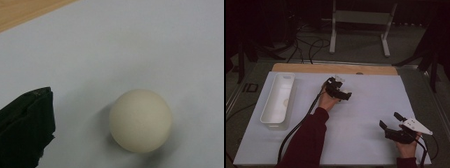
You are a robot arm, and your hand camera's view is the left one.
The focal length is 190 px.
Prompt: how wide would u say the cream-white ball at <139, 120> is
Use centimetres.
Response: 3.8

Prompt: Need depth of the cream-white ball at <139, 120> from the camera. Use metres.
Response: 0.107

